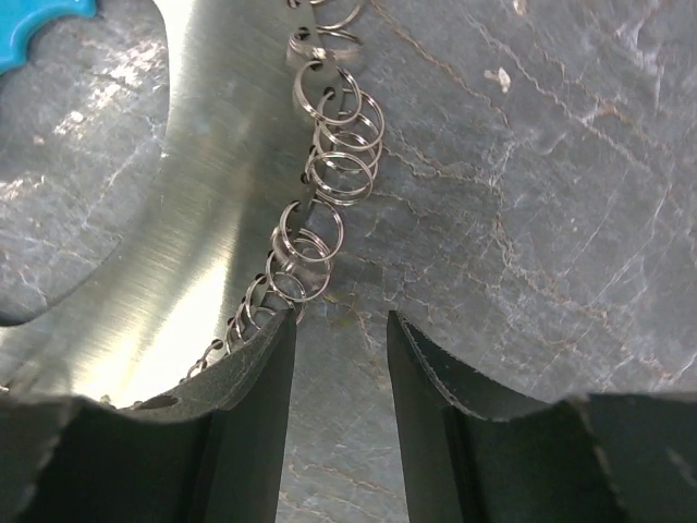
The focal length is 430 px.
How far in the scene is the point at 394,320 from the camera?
0.13 meters

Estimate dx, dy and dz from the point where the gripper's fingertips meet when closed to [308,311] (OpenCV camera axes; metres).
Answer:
(-0.012, -0.002, 0.013)

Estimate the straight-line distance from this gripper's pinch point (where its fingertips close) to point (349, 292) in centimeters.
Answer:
1.7

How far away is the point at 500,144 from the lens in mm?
158

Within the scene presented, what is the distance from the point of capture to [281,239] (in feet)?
0.50

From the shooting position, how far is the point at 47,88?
127 mm

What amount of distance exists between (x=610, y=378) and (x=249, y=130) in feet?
0.64

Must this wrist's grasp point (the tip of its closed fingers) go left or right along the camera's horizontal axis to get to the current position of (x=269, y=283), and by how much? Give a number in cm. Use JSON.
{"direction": "left", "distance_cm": 2.6}

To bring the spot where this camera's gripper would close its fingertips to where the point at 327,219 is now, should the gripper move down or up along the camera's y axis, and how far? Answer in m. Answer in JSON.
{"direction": "up", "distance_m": 0.036}

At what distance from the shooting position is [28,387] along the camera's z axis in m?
0.15

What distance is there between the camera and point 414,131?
0.15 meters

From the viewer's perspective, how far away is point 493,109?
15.4 centimetres

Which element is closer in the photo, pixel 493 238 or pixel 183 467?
pixel 183 467

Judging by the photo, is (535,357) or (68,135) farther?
(535,357)

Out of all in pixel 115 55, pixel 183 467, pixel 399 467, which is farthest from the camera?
pixel 399 467

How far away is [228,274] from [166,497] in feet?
0.35

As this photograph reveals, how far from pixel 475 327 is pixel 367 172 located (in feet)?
0.26

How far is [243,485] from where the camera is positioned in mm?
75

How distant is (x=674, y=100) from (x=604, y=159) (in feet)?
0.12

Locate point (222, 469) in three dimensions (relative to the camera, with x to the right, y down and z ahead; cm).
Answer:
(-1.8, 3.1, 6.3)

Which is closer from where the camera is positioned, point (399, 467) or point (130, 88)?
point (130, 88)

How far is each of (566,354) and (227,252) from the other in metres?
0.15

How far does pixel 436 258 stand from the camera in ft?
0.54

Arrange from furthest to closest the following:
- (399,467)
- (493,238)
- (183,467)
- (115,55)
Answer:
(399,467) > (493,238) > (115,55) > (183,467)

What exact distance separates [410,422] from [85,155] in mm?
125

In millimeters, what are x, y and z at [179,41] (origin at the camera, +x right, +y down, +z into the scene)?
(-51, -68, 130)

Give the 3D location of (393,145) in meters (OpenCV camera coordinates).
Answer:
(0.017, -0.041, 0.151)
